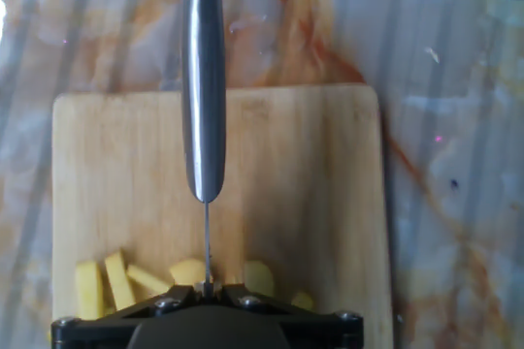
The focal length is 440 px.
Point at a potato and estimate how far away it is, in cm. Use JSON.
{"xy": [257, 274], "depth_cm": 30.8}
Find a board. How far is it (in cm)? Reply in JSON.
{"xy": [298, 219], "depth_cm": 31.2}
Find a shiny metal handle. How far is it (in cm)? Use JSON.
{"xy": [204, 95], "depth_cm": 14.6}
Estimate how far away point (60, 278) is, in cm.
30.9
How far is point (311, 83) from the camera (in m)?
0.336
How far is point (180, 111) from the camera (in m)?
0.318
